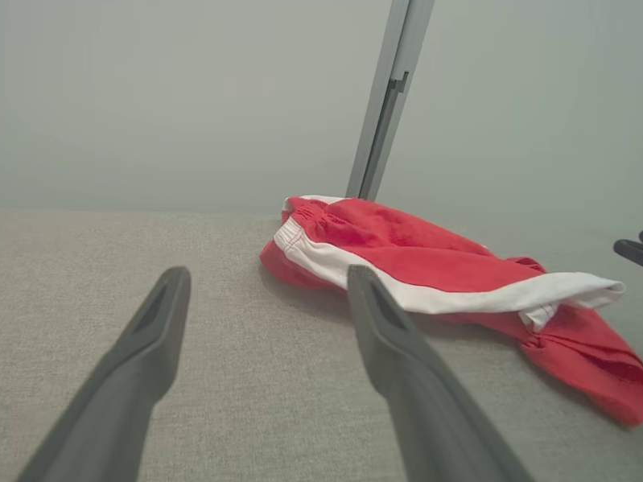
[request] Would pixel 96,307 be farther from the viewpoint than pixel 175,141? Reply YES or NO.
[reply] NO.
[request] What's the distance from my viewpoint to pixel 39,385?
[reply] Estimated at 19.8 cm.
[request] Checking: how far is pixel 553,214 from my camera right now?
[reply] The depth is 94.0 cm.
[request] Which one is closer up, pixel 186,196 or pixel 25,55?
[reply] Pretty sure it's pixel 25,55.
[request] distance camera pixel 281,333
[reply] 26.6 cm.
[request] Checking: how far is pixel 96,307 from pixel 25,55?
[reply] Best guess: 46.3 cm.
